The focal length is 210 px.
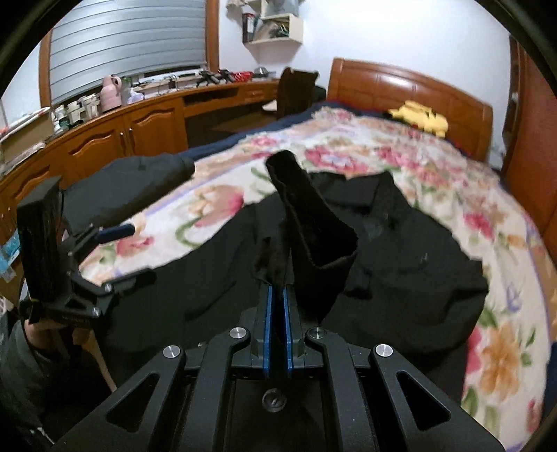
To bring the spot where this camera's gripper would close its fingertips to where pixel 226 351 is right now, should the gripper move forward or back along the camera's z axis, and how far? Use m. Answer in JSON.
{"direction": "back", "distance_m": 0.063}

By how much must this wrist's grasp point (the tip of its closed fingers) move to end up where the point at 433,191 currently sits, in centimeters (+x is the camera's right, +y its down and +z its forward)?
(48.0, -20.1, 42.5)

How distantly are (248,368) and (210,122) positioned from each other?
67.31 inches

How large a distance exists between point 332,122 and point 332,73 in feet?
2.544

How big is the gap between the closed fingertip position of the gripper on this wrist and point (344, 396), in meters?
0.083

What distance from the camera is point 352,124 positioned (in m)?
1.190

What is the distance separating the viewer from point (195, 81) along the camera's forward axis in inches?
52.33

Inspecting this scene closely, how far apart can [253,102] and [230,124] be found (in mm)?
380

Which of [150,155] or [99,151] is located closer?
[99,151]

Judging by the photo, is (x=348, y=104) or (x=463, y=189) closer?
(x=463, y=189)

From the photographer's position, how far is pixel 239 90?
4.615 feet

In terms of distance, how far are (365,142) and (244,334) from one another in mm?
1039

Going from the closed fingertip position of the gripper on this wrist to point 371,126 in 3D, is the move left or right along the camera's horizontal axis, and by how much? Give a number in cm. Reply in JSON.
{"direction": "right", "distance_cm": 59.5}

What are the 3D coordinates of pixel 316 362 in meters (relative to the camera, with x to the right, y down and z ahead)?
(0.013, 0.038, 0.066)

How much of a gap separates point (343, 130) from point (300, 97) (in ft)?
1.858

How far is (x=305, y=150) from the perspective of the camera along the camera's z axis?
73.2 centimetres

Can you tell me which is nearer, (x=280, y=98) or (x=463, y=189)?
(x=463, y=189)

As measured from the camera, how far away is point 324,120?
121.7 cm

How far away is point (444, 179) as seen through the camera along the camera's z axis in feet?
2.128

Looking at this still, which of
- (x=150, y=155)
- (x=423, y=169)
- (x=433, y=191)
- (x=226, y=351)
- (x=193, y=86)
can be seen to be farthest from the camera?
(x=193, y=86)

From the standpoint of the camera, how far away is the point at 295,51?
1548 millimetres

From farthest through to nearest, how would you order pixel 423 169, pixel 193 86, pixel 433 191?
pixel 193 86, pixel 423 169, pixel 433 191

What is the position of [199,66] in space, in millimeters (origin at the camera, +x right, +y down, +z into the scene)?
(-653, -1552, 1433)

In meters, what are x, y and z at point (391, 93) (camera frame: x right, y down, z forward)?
(0.888, -1.157, 1.269)

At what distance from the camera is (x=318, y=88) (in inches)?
61.44

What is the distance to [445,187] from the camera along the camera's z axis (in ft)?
1.926

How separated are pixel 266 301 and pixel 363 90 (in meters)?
1.931
